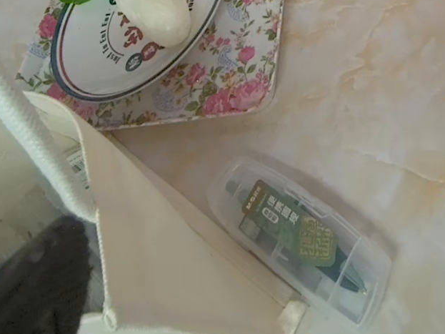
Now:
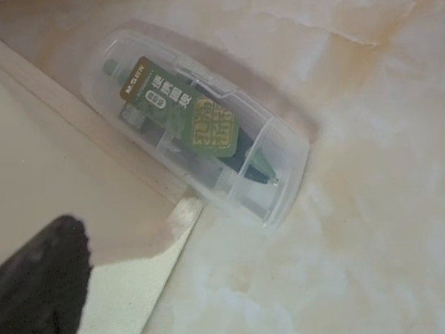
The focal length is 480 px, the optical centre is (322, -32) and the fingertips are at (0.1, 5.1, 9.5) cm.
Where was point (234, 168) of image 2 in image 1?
[331, 278]
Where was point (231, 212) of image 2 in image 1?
[329, 315]
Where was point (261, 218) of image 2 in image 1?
[353, 322]
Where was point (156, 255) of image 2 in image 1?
out of view
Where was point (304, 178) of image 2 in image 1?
[387, 290]
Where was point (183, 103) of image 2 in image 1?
[292, 219]
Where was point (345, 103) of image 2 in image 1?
[417, 229]
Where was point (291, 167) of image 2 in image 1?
[376, 280]
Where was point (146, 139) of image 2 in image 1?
[261, 248]
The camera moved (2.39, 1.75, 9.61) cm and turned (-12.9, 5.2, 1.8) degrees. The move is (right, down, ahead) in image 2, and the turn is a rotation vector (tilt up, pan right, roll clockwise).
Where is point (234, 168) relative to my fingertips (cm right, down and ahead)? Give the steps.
In image 1: (331, 278)
Lens distortion: small
With the camera's turn undone = (331, 278) rotated by (12.9, -5.2, -1.8) degrees = (296, 143)
Disparity in x = 296 - 234 = 62 px
Pixels from centre = 296 - 322 = -26 px
Depth = (focal length × move right - pixels from centre × move ahead) / disparity = (480 × 2.39 - (-26) × 9.61) / 62 = (1147.2 - (-249.86)) / 62 = 1397.06 / 62 = 22.5 cm
Right of the camera ≈ -4.1 cm
Down from the camera ≈ 8.8 cm
From the fingertips = (right, down, depth) - fingertips = (-4.1, 8.8, 22.5) - (0.1, 5.1, 9.5) = (-4.2, 3.7, 13.0) cm
If I closed now, would that point be between the fingertips? no
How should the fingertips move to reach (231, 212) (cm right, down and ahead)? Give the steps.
In image 1: (329, 315)
Lens distortion: small
With the camera's turn undone = (329, 315) rotated by (12.9, -5.2, -1.8) degrees = (295, 172)
Disparity in x = 295 - 231 = 64 px
Pixels from centre = 295 - 322 = -27 px
Depth = (focal length × move right - pixels from centre × move ahead) / disparity = (480 × 2.39 - (-27) × 9.61) / 64 = (1147.2 - (-259.47)) / 64 = 1406.67 / 64 = 22.0 cm
Right of the camera ≈ -4.1 cm
Down from the camera ≈ 10.5 cm
From the fingertips = (right, down, depth) - fingertips = (-4.1, 10.5, 22.0) - (0.1, 5.1, 9.5) = (-4.2, 5.4, 12.5) cm
If I closed now, would that point be between the fingertips? no
